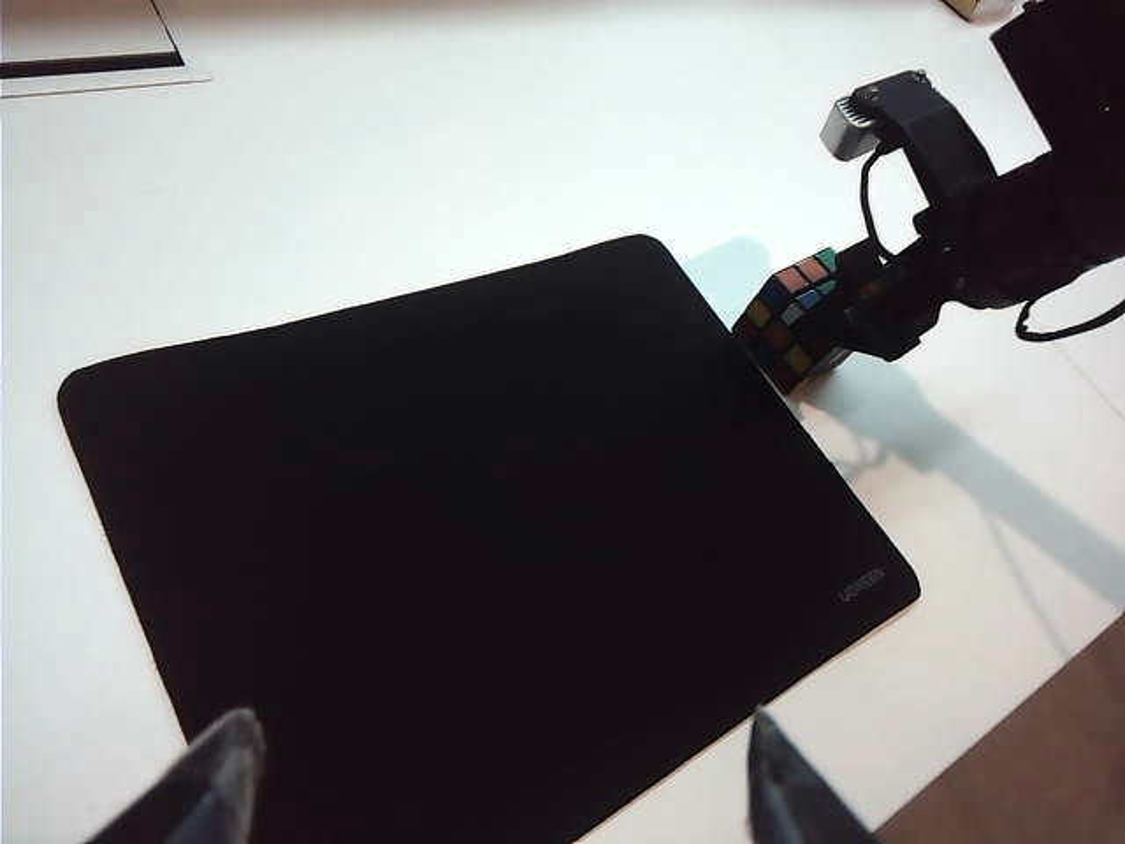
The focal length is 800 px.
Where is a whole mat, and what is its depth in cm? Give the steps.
Location: (477, 526)
Edge pixels: (159, 670), (799, 423)
Span in the image = sqrt((799 - 159)^2 + (670 - 423)^2) = 686 px
Physical span ≈ 36.3 cm
Depth = focal length * physical span / span in the image = 800 * 36.3 / 686 = 42.3 cm
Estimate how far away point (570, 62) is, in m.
0.63
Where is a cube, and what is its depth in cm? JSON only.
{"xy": [791, 320], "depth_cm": 47.5}
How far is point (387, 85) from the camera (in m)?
0.55
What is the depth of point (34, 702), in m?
0.30
